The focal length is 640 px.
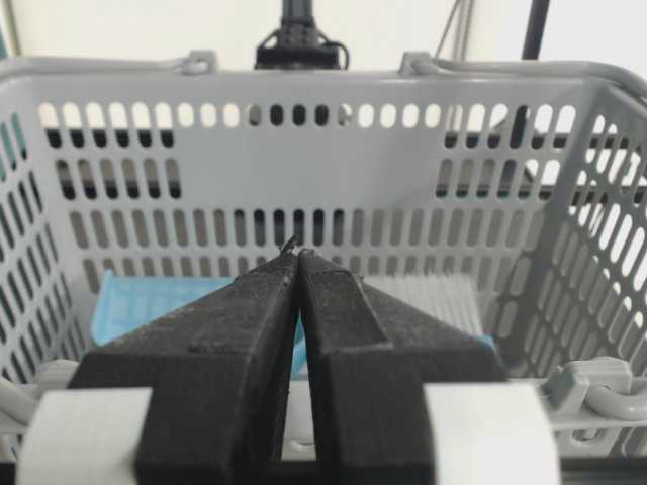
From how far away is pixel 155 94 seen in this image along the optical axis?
15.43 inches

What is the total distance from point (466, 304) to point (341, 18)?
0.69 m

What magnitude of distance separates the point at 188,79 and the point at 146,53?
0.73 meters

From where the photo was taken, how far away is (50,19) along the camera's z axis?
3.361 feet

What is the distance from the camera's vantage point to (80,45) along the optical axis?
1.05 m

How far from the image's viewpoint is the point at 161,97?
394 millimetres

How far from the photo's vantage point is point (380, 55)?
3.531 ft

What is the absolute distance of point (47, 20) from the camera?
1025 mm

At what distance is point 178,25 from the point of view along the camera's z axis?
1.03 m

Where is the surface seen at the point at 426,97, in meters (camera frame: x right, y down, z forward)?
(0.071, -0.088, 0.399)

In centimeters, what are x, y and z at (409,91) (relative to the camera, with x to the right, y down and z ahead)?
(6.0, -9.0, 39.5)

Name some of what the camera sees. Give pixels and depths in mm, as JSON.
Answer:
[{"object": "bristles", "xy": [437, 296], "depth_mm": 487}, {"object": "tall slotted basket walls", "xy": [324, 161], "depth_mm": 433}]

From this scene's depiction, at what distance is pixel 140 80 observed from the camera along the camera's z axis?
38.7 cm
